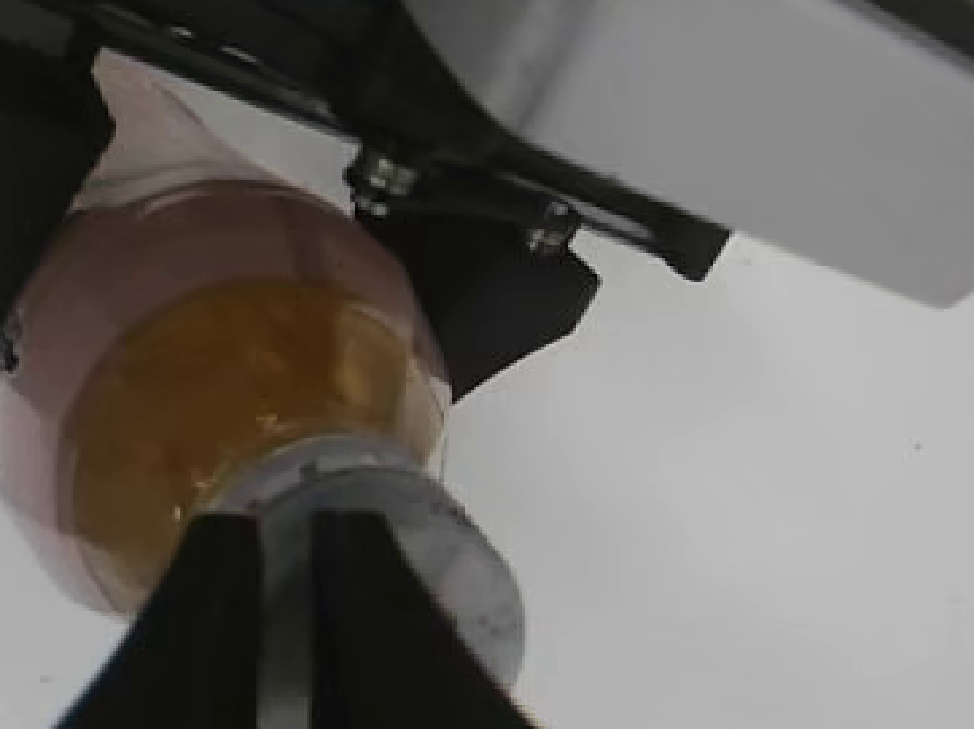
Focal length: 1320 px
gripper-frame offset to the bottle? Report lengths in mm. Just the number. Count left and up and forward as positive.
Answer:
[7, 12, 34]
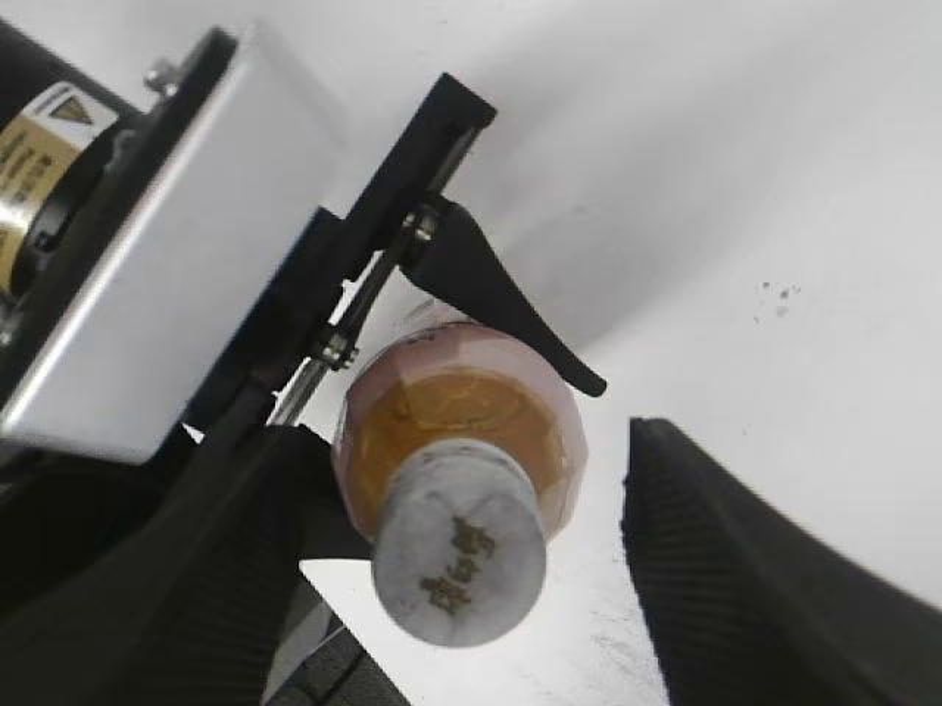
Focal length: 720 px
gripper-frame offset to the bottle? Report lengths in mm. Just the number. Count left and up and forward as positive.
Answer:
[1, 1, 8]
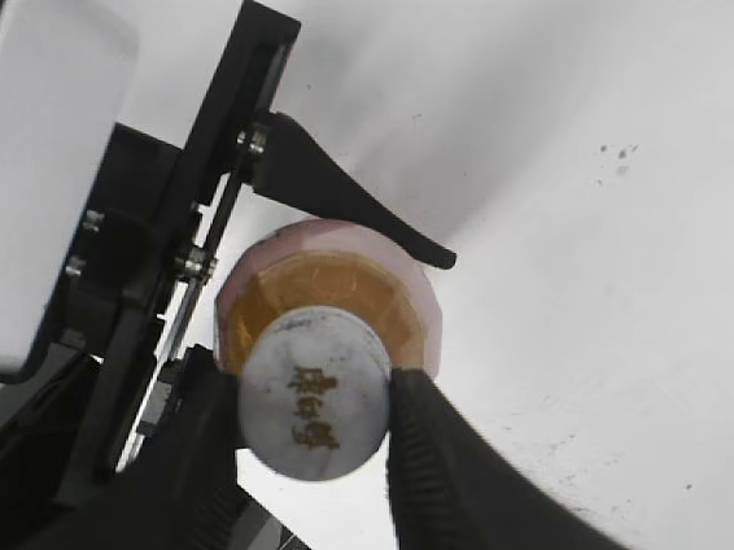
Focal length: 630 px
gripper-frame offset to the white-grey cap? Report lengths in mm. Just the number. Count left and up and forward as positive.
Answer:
[0, 14, -4]
